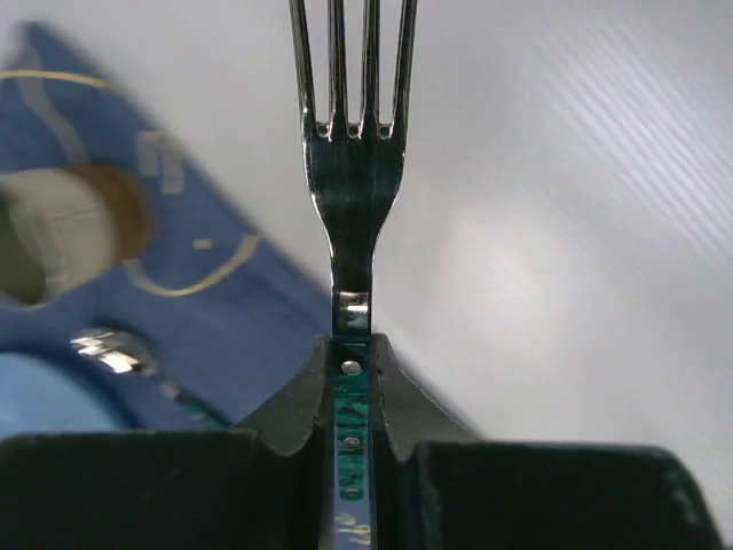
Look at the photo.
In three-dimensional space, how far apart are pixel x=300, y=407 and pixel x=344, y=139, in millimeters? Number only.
65
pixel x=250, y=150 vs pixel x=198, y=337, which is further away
pixel x=198, y=337
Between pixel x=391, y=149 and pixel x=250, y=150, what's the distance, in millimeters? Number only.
175
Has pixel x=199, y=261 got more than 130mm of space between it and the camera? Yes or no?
yes
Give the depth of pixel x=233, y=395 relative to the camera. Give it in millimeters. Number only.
347
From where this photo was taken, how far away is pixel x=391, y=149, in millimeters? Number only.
114
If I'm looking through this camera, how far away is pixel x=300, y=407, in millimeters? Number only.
86
